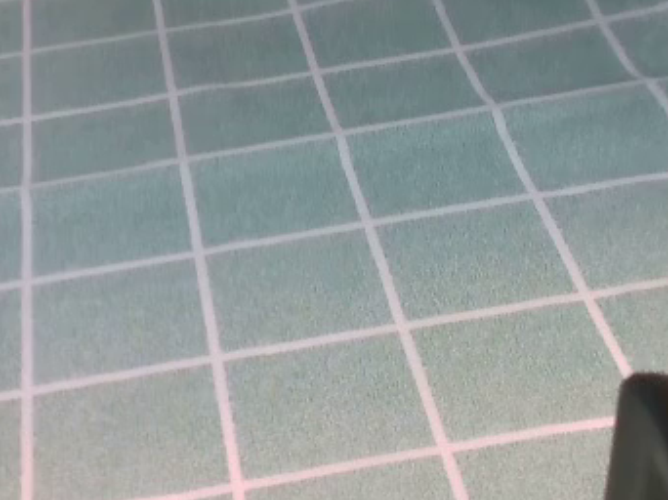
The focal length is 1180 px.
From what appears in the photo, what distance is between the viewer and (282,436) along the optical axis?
27.7cm

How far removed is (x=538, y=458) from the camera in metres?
0.269

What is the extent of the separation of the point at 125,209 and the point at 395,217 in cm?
7.8

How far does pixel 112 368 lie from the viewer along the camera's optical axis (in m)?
0.295

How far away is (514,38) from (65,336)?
0.590ft

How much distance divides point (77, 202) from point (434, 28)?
0.136 metres

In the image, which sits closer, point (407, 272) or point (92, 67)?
point (407, 272)

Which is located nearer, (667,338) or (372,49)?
(667,338)

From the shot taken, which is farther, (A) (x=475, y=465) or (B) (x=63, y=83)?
(B) (x=63, y=83)

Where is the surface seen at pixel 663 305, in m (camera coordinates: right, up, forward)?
(0.081, -0.014, 0.301)

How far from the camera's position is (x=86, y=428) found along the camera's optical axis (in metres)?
0.282

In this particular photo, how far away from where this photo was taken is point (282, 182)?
1.130 ft

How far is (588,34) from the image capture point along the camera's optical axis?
1.275 ft

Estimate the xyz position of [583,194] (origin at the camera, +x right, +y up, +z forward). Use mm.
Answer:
(68, 15, 332)

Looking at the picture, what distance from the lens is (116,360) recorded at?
0.976 ft

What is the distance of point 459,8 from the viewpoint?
0.406 metres

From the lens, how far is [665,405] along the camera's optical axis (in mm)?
110

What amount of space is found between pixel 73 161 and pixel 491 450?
0.160 metres

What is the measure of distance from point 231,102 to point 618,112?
0.387 feet

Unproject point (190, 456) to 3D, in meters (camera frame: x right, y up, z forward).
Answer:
(-0.033, -0.048, 0.275)

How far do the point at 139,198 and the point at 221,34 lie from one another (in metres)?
0.087
